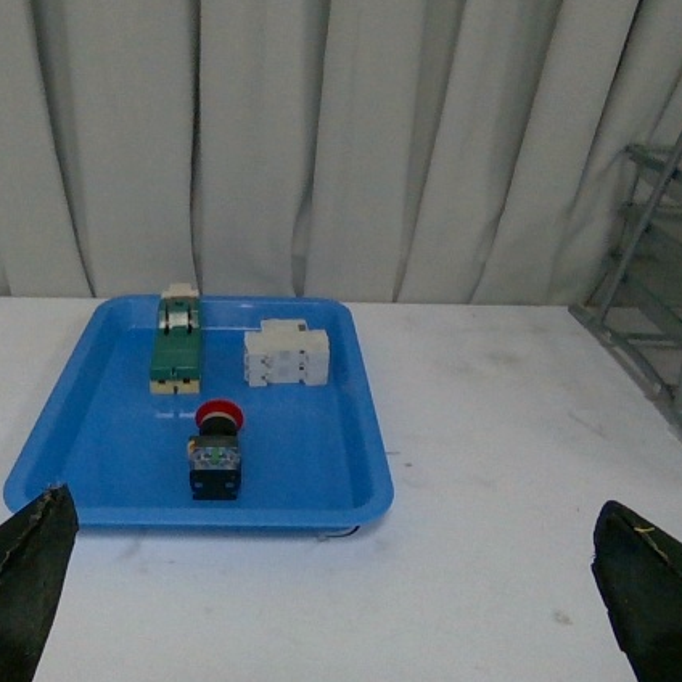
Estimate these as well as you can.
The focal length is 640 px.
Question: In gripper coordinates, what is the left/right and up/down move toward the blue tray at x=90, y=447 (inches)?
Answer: Move 6 in to the left and 10 in down.

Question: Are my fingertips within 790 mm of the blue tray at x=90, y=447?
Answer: Yes

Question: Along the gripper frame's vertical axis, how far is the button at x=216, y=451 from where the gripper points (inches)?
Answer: The gripper's vertical error to the button at x=216, y=451, expressed in its own frame, is 9 in down.

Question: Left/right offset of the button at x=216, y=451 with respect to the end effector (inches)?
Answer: Approximately 2 in to the left.

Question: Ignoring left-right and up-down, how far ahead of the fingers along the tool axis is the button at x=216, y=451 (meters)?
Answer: Estimated 0.29 m.

